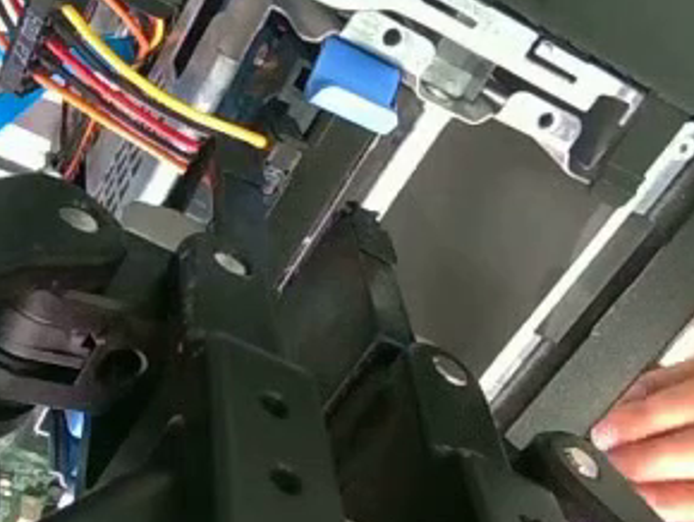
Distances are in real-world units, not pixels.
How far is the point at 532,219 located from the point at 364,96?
0.248 feet

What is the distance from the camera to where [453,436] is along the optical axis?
0.109 meters

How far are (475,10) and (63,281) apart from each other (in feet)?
0.288

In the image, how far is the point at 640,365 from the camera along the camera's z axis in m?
0.202

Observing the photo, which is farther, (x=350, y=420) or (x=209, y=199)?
(x=209, y=199)

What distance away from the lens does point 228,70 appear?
175 mm

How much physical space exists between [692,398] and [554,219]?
0.236m

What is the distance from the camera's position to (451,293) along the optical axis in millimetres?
254

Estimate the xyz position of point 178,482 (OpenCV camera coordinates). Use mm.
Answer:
(-15, 20, 83)

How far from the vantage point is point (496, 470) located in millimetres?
100

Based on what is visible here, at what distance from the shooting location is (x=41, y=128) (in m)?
0.321

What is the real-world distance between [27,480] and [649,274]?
0.942ft

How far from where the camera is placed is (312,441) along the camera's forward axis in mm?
88

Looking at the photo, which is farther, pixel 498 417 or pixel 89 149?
pixel 89 149

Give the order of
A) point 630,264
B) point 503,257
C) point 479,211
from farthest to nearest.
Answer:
1. point 479,211
2. point 503,257
3. point 630,264

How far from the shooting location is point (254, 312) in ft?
0.361

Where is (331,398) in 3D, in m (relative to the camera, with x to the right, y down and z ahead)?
(-0.002, 0.018, 0.126)

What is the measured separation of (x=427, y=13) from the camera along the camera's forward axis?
0.157 metres

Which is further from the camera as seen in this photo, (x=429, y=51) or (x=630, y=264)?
(x=630, y=264)

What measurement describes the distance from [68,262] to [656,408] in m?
0.371

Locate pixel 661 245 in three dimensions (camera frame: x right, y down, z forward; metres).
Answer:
(0.059, -0.003, 0.189)

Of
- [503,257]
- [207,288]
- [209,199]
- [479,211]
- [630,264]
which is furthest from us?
[479,211]

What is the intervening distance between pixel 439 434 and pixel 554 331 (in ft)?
0.321
